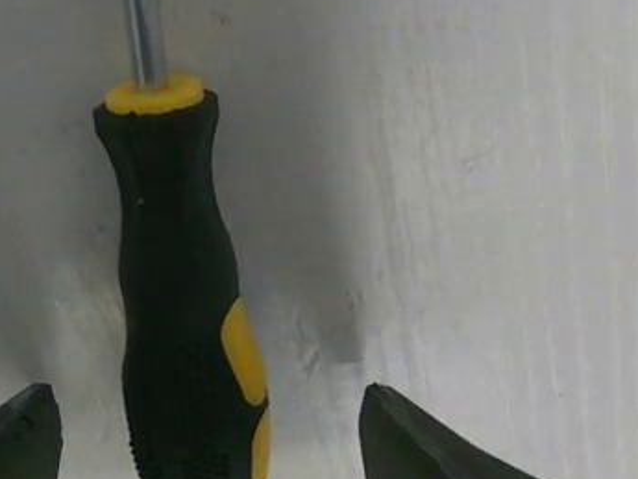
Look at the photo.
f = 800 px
screwdriver (x, y): (182,324)
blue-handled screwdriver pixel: blue-handled screwdriver not found
